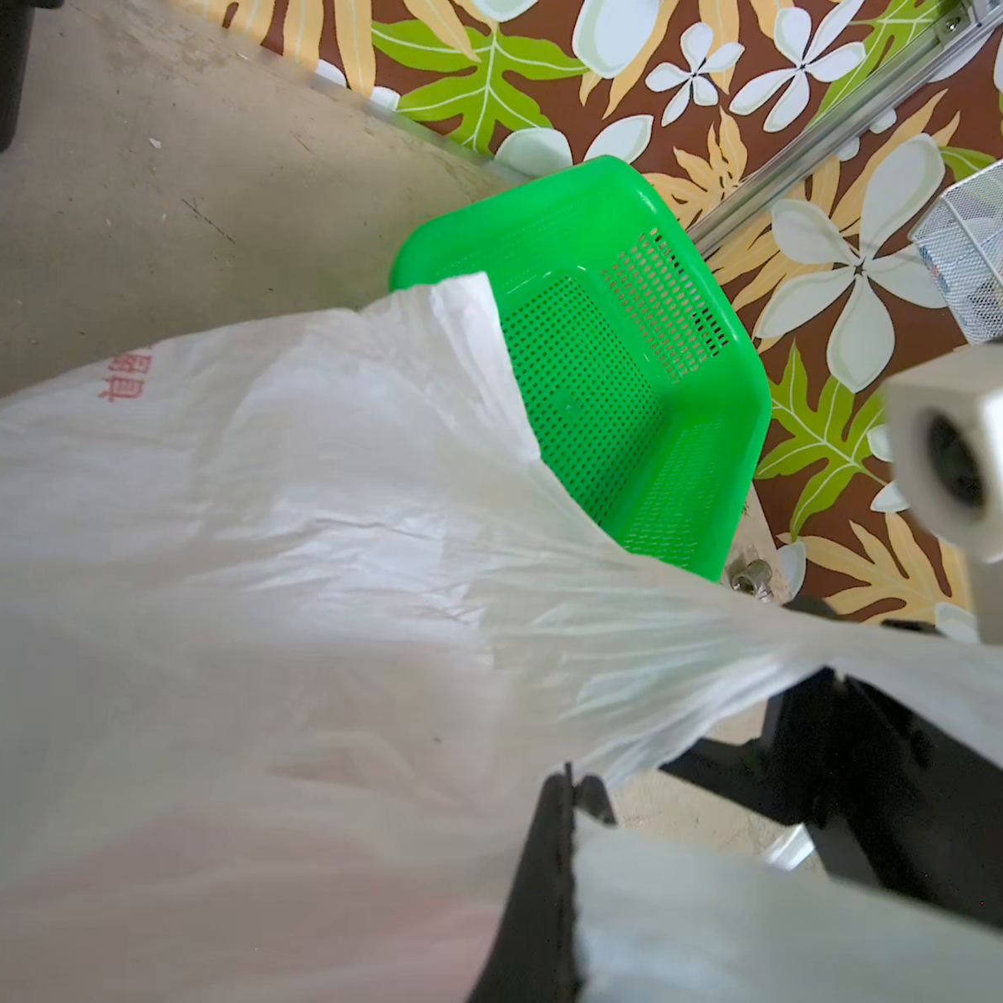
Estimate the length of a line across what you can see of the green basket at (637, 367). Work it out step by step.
Actual size ≈ 27.0 cm
Edges: (489, 199), (746, 498)
Size in the image = sqrt((746 - 489)^2 + (498 - 199)^2) = 394 px
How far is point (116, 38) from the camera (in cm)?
32.1
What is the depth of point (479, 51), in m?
0.473
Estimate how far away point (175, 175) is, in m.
0.316
